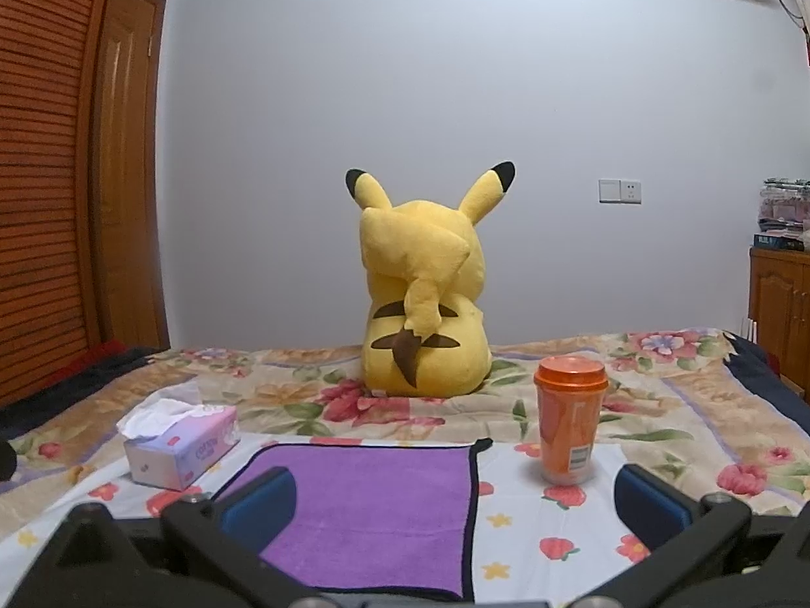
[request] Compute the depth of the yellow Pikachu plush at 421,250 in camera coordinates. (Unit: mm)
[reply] The depth is 777 mm.
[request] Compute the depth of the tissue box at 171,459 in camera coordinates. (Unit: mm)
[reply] The depth is 477 mm.
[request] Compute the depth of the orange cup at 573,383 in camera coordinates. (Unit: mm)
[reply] The depth is 484 mm.
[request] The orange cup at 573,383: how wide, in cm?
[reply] I'd say 6.3 cm.
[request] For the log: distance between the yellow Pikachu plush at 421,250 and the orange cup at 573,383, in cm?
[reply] Around 39.6 cm.
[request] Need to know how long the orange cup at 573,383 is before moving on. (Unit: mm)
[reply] Maybe 143 mm.
